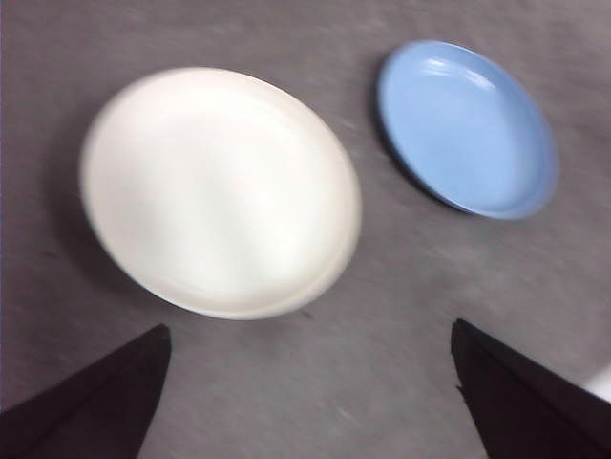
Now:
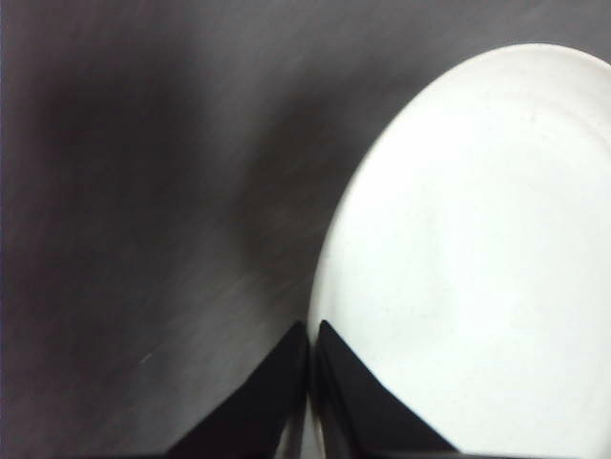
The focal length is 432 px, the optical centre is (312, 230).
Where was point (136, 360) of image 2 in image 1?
[74, 200]
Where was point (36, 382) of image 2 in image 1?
[10, 217]
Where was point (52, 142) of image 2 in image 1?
out of view
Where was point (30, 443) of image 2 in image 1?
[12, 253]
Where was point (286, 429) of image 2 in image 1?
on the gripper
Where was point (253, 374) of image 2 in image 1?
on the gripper
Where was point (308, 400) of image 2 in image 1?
on the gripper
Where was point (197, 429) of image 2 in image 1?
on the gripper
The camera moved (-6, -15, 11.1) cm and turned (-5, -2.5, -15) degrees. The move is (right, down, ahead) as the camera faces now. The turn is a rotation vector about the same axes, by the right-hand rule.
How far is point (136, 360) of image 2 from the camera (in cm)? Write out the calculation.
Same point in image 1: (74, 200)
Lens distortion: small
With the camera's turn undone = (74, 200) rotated by (5, 2.5, 15) degrees = (115, 105)
Shift in y = 105 − 360 = -255 px
Pixels from centre = 105 − 230 = -125 px
Depth = (focal length × move down − pixels from centre × move ahead) / shift = (432 × (-15) − (-125) × 11.1) / (-255) = (-6480 − (-1387.5)) / (-255) = -5092.5 / (-255) = 20.0 cm
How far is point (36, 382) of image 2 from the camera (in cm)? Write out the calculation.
Same point in image 1: (10, 217)
Lens distortion: small
With the camera's turn undone = (10, 217) rotated by (5, 2.5, 15) degrees = (51, 106)
Shift in y = 106 − 382 = -276 px
Pixels from centre = 106 − 230 = -124 px
Depth = (focal length × move down − pixels from centre × move ahead) / shift = (432 × (-15) − (-124) × 11.1) / (-276) = (-6480 − (-1376.4)) / (-276) = -5103.6 / (-276) = 18.5 cm
